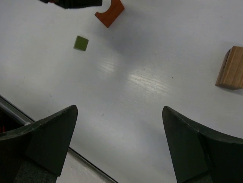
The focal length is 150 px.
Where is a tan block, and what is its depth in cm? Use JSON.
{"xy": [230, 67], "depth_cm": 22.3}
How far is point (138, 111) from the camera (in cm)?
30.9
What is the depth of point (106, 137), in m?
0.328
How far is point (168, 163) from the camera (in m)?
0.280
